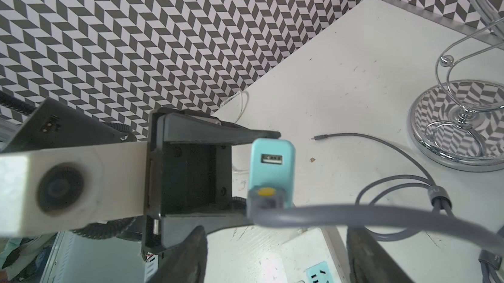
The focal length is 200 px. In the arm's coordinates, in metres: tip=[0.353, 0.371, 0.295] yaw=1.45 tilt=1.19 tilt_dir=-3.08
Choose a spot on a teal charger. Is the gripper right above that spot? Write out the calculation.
Teal charger: pixel (273, 152)
Spot straight below the gripper: (343, 277)
Error right in the image ≈ 0.009 m, after correcting for the viewing angle (in raw pixels, the point is left of the landing spot)
Error up in the image ≈ 0.037 m
Image right, in the arm's axes = (cos(yaw), sin(yaw)) = (cos(1.45), sin(1.45)) = (0.121, 0.993)
Image up, in the arm's axes = (-sin(yaw), cos(yaw)) = (-0.993, 0.121)
Move = error right · image right + error up · image up = 0.009 · (0.121, 0.993) + 0.037 · (-0.993, 0.121) = (-0.036, 0.013) m
Goal = tip + move = (0.353, 0.371) + (-0.036, 0.013) = (0.317, 0.384) m
Distance to move = √((-0.036)² + 0.013²) = 0.038 m
Lined up (within 0.02 m)? 0.038 ≥ 0.02, so no
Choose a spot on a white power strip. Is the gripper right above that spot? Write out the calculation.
White power strip: pixel (321, 250)
Spot straight below the gripper: (343, 277)
Error right in the image ≈ 0.027 m, after correcting for the viewing angle (in raw pixels, the point is left of the landing spot)
Error up in the image ≈ -0.009 m, after correcting for the viewing angle (in raw pixels, the point is above the landing spot)
Image right, in the arm's axes = (cos(yaw), sin(yaw)) = (cos(1.45), sin(1.45)) = (0.121, 0.993)
Image up, in the arm's axes = (-sin(yaw), cos(yaw)) = (-0.993, 0.121)
Move = error right · image right + error up · image up = 0.027 · (0.121, 0.993) + (-0.009) · (-0.993, 0.121) = (0.012, 0.026) m
Goal = tip + move = (0.353, 0.371) + (0.012, 0.026) = (0.365, 0.397) m
Distance to move = √(0.012² + 0.026²) = 0.029 m
Lined up (within 0.02 m)? 0.029 ≥ 0.02, so no
